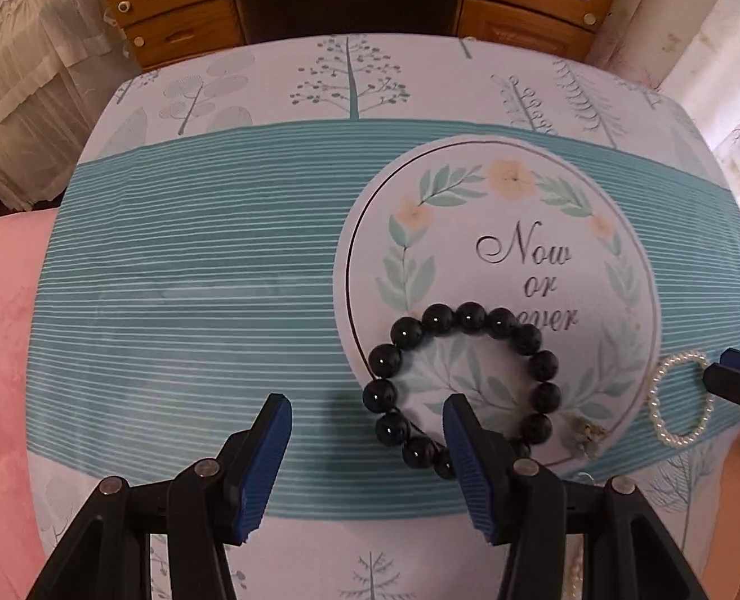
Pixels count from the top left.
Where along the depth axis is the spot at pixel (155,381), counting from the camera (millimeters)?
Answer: 151 millimeters from the camera.
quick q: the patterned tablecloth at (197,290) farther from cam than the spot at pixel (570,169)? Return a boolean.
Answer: false
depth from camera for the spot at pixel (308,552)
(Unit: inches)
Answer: 5.0 inches, roughly.
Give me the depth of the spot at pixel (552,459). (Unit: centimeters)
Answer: About 14.1 centimeters.
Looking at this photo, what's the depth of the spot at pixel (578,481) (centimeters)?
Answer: About 13.7 centimeters.
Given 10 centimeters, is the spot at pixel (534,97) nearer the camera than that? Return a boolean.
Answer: false
